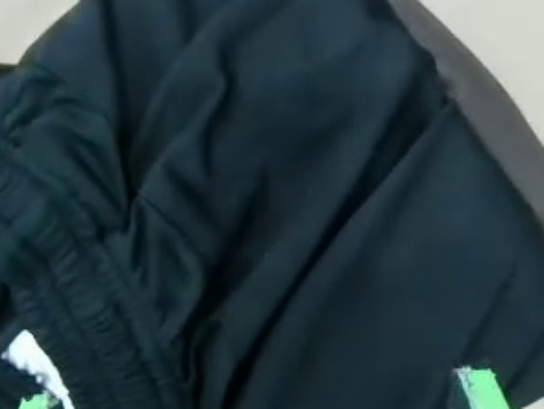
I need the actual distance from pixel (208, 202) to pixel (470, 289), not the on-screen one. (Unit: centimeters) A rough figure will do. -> 8 centimeters
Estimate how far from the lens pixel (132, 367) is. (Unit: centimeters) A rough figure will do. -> 19 centimeters
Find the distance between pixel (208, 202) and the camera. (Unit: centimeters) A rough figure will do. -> 20 centimeters
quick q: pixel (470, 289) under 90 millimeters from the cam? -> no
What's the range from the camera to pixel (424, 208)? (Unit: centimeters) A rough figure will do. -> 20 centimeters
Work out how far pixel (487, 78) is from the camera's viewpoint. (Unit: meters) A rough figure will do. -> 0.26 meters
